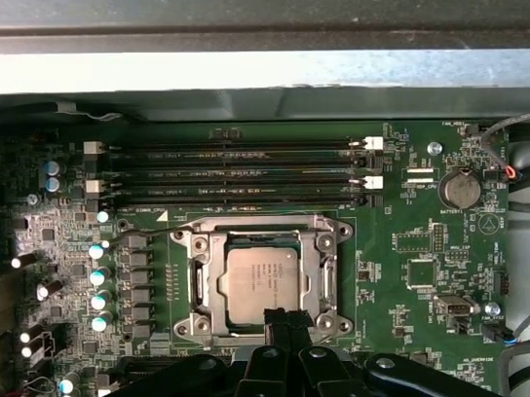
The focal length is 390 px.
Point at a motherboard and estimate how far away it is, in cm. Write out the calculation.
Location: (242, 238)
Opposite edges: (13, 267), (505, 247)
Apparent size = √((505 − 13)² + (267 − 247)²) = 492 px
Physical size ≈ 27.7 cm
Distance from the camera = focal length × physical size ÷ apparent size = 390 × 27.7 ÷ 492 = 22.0 cm
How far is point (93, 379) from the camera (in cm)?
22.2
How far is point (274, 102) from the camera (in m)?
0.165
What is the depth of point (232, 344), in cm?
22.0
